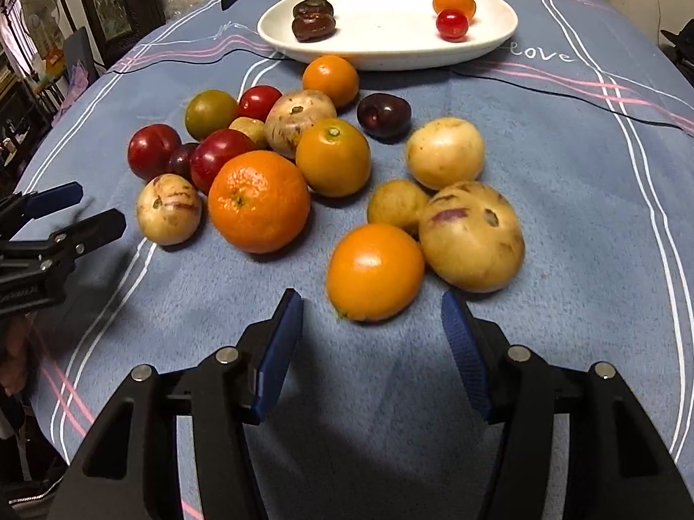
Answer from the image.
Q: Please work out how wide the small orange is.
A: around 3.5cm
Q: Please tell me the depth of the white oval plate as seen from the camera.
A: around 27.4cm
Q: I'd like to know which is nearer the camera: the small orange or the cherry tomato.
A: the small orange
